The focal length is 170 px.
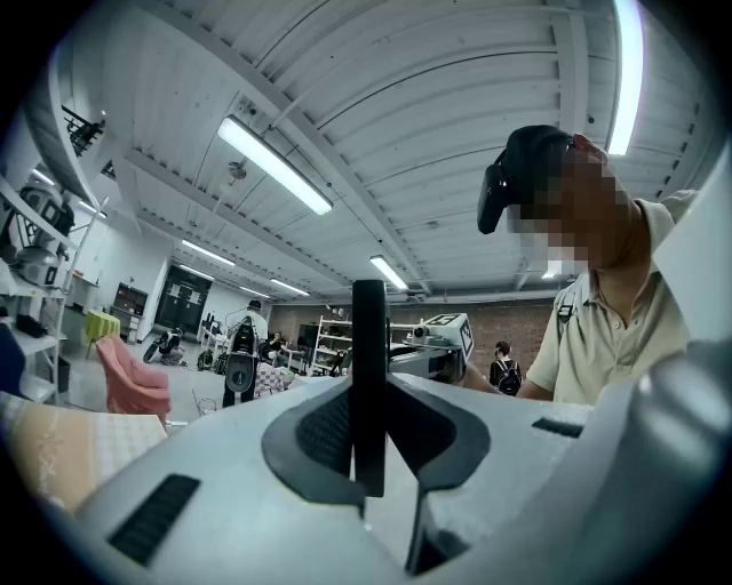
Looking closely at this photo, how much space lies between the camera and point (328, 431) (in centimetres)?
6.6
